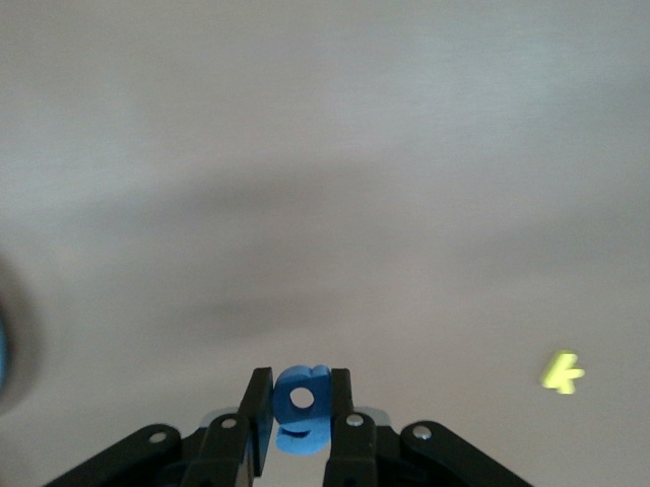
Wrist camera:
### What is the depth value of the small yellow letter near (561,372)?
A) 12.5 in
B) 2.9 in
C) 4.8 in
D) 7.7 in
A

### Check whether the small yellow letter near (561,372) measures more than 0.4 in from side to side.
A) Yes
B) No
A

